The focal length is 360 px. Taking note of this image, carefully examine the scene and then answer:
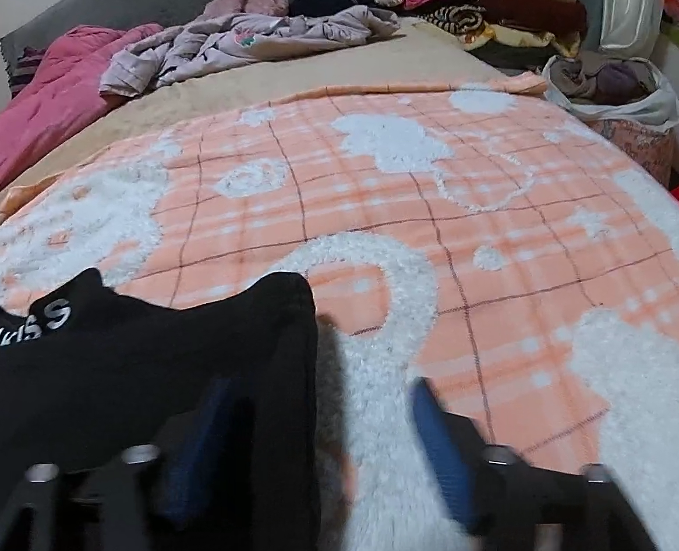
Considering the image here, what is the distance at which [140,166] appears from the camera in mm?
330

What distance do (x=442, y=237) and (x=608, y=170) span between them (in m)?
0.214

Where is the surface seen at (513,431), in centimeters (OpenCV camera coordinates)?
(7.1, 6.1, 12.1)

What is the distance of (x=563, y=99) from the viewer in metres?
0.897

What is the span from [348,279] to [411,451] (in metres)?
0.096

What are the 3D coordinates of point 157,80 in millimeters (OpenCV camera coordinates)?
(-427, -479, 687)

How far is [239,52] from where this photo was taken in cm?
63.9

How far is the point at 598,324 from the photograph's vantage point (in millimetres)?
150

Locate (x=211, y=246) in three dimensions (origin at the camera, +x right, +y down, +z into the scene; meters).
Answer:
(-0.084, -0.020, 0.224)

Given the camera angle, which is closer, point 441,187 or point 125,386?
point 125,386

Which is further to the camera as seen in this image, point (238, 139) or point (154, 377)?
point (238, 139)

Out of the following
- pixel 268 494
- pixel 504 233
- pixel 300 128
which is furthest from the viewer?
pixel 300 128

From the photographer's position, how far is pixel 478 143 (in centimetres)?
29.4

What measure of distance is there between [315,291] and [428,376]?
7.4 centimetres

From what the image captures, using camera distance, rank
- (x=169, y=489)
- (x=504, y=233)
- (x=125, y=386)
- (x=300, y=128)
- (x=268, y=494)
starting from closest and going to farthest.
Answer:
1. (x=169, y=489)
2. (x=268, y=494)
3. (x=125, y=386)
4. (x=504, y=233)
5. (x=300, y=128)

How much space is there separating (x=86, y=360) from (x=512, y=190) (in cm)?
29.1

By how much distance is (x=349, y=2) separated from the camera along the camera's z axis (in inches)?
48.83

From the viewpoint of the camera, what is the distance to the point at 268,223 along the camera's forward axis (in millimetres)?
234

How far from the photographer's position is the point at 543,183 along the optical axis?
24.1cm

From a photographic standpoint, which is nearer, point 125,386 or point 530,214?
point 125,386

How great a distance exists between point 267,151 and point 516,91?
0.345 m

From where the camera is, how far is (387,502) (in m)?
0.109

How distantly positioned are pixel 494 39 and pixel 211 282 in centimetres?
139.9
